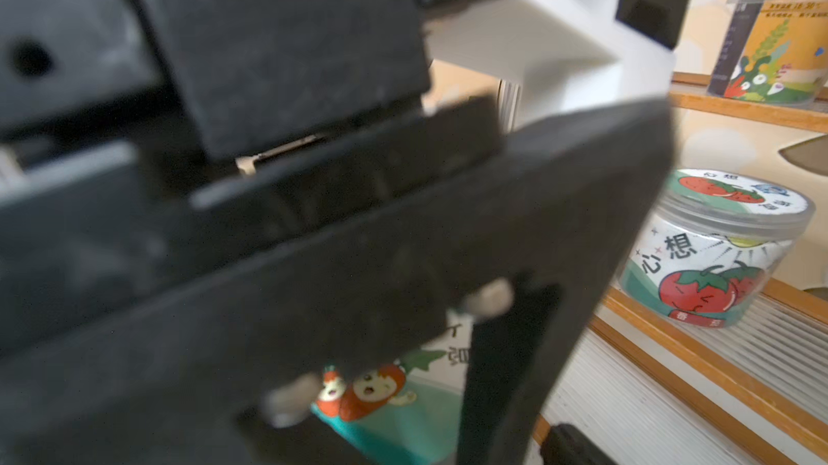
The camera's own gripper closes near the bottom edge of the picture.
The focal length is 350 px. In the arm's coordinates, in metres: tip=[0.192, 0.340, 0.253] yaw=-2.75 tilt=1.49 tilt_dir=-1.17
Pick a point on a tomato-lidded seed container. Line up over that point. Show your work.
Tomato-lidded seed container: pixel (725, 225)
Going straight down, the gripper lands: below the picture
Error right in the picture ≈ 0.224 m
Error up in the picture ≈ 0.144 m
Picture right, in the arm's axes = (cos(yaw), sin(yaw)) = (cos(-2.75), sin(-2.75)) = (-0.924, -0.382)
Picture up, in the arm's axes = (-sin(yaw), cos(yaw)) = (0.382, -0.924)
Move = error right × picture right + error up × picture up = 0.224 × (-0.924, -0.382) + 0.144 × (0.382, -0.924) = (-0.152, -0.219) m
New position = tip + move = (0.192, 0.340) + (-0.152, -0.219) = (0.040, 0.121) m
Distance to move = √((-0.152)² + (-0.219)²) = 0.267 m
Lined up already (within 0.02 m)? 0.267 ≥ 0.02, so no
